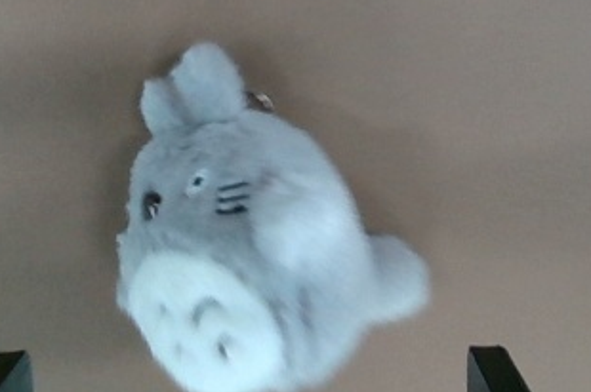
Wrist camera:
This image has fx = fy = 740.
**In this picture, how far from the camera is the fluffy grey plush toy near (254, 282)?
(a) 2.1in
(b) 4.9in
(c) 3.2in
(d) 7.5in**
d

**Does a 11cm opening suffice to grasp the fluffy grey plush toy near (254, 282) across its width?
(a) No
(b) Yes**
b

